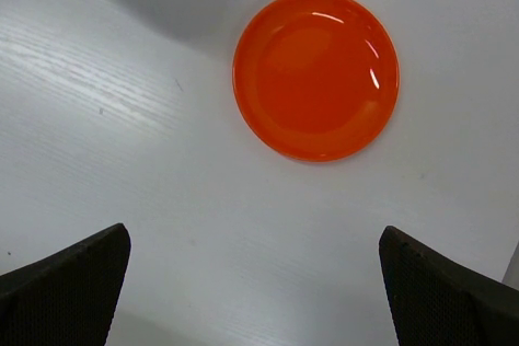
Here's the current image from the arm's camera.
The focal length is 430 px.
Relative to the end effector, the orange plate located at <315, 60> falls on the right.
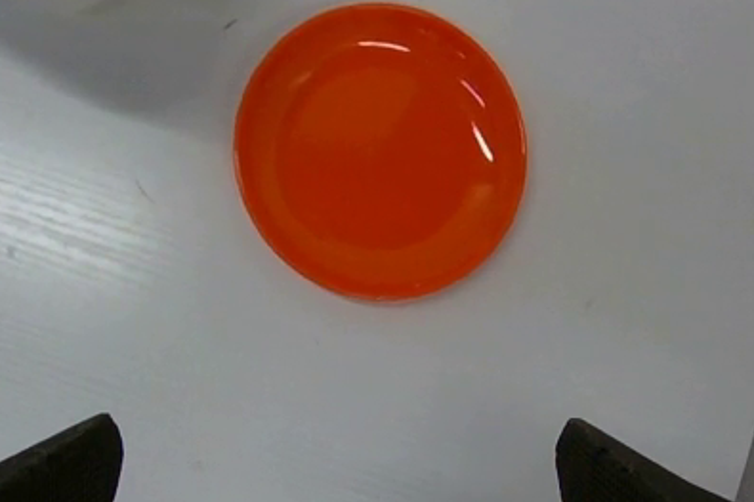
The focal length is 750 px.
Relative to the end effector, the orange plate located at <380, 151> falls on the right.
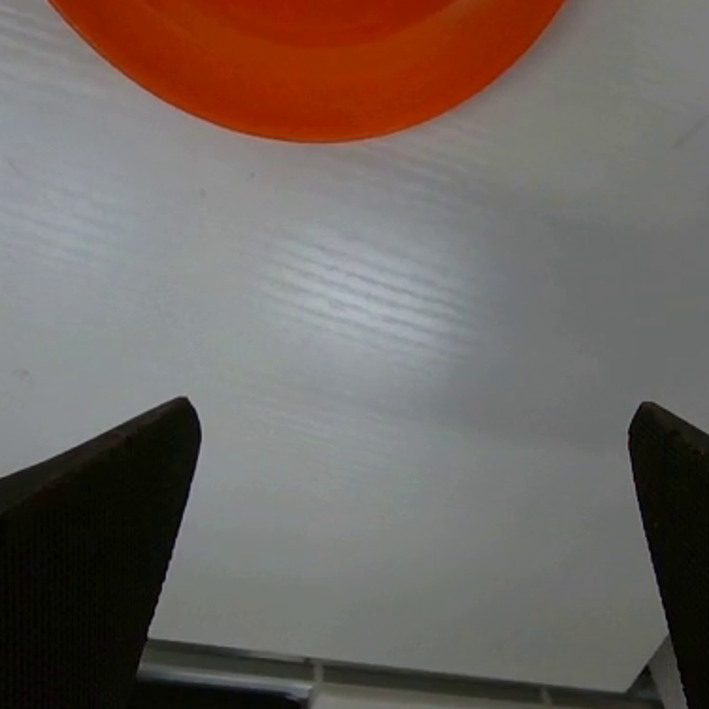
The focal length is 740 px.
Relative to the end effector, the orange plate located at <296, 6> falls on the left.
